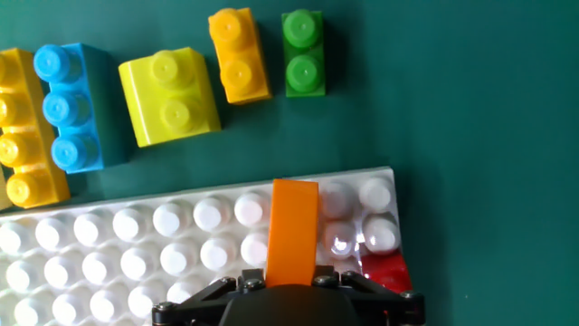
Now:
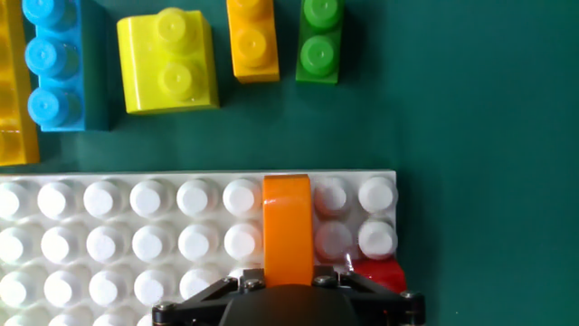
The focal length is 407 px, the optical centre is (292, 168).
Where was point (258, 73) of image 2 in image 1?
[249, 97]
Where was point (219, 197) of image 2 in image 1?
[231, 212]
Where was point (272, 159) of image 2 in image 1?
[275, 169]
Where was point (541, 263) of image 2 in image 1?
[540, 237]
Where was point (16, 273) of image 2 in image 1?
[65, 296]
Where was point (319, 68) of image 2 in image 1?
[305, 85]
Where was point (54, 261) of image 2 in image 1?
[96, 282]
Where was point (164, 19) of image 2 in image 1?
[157, 61]
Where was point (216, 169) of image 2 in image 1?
[226, 184]
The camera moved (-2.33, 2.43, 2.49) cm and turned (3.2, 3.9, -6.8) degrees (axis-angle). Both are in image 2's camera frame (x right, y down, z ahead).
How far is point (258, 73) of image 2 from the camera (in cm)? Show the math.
Same point in image 1: (249, 97)
Lens distortion: small
With the camera's turn undone = (249, 97) rotated by (-3.2, -3.9, 6.8) degrees = (229, 113)
Disparity in y = 113 − 73 = 40 px
Pixels from centre = 113 − 168 = -55 px
Depth = (focal length × move down − pixels from centre × move ahead) ÷ disparity = (407 × 2.43 − (-55) × 2.49) ÷ 40 = (989.01 − (-136.95)) ÷ 40 = 1125.96 ÷ 40 = 28.1 cm
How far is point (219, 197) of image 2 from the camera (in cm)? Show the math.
Same point in image 1: (231, 212)
Lens distortion: small
With the camera's turn undone = (231, 212) rotated by (-3.2, -3.9, 6.8) degrees = (196, 226)
Disparity in y = 226 − 197 = 29 px
Pixels from centre = 226 − 168 = 58 px
Depth = (focal length × move down − pixels from centre × move ahead) ÷ disparity = (407 × 2.43 − 58 × 2.49) ÷ 29 = (989.01 − 144.42) ÷ 29 = 844.59 ÷ 29 = 29.1 cm
